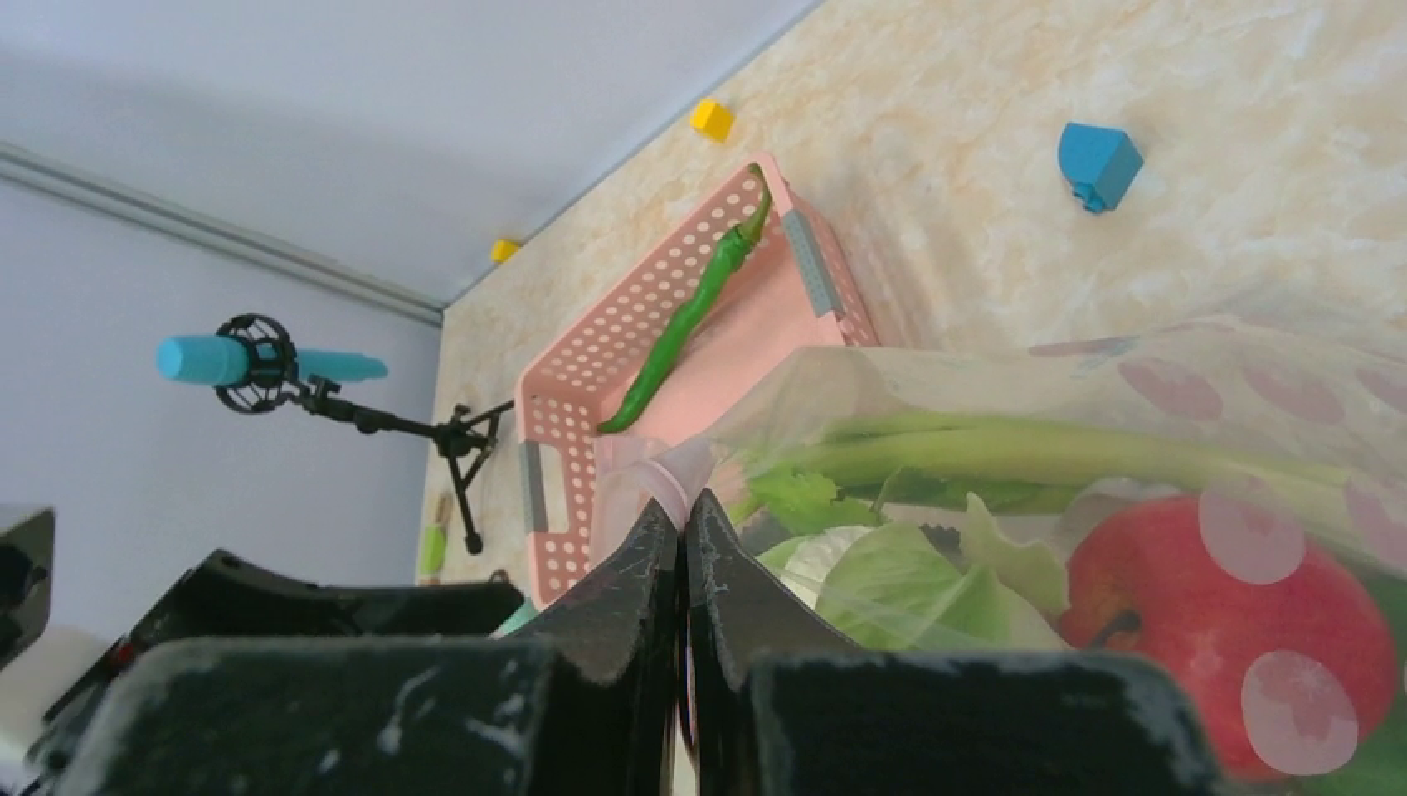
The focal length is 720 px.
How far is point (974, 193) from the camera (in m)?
0.437
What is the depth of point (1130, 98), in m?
0.383
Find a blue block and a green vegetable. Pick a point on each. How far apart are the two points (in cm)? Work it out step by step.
Blue block: at (1100, 161), depth ≈ 35.3 cm
Green vegetable: at (740, 241), depth ≈ 48.7 cm
Offset across the image ≈ 17.2 cm
Depth offset = 48.7 - 35.3 = 13.4 cm
Distance = √(offset across the image² + depth offset²) = √(17.2² + 13.4²) = 21.8 cm
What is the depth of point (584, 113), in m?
0.730
